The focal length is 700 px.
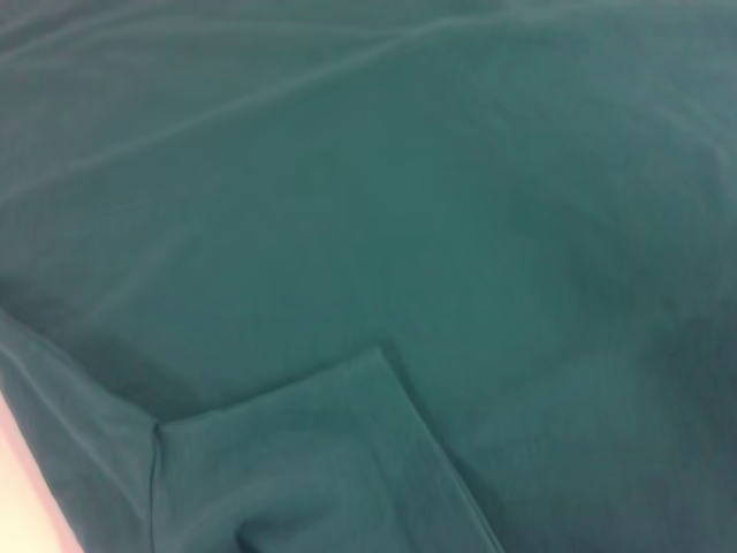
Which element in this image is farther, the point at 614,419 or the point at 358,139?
the point at 358,139

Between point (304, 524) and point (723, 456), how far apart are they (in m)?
0.138

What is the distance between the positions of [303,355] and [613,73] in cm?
21.0

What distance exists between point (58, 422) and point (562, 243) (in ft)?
0.678

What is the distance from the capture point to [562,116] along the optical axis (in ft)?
1.086

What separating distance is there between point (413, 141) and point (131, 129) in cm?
14.1

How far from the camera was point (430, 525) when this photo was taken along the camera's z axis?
22.5cm

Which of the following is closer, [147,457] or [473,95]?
[147,457]

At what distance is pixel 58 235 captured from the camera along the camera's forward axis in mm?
314

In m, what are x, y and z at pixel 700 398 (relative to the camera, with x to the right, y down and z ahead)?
(0.116, 0.040, 0.242)

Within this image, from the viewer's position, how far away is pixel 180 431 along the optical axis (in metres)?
0.253

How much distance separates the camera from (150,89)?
14.54 inches

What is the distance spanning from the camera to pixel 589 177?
1.007 ft

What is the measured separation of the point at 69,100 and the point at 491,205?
0.742 ft

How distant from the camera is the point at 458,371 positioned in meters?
0.258

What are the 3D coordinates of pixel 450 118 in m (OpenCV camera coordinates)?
(0.043, -0.078, 0.338)

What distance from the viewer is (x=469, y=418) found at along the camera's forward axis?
9.68 inches

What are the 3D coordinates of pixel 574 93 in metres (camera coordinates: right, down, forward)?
(0.102, -0.090, 0.340)

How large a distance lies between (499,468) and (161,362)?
13.1 centimetres

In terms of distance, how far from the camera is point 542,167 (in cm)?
31.3

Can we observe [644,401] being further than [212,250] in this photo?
No
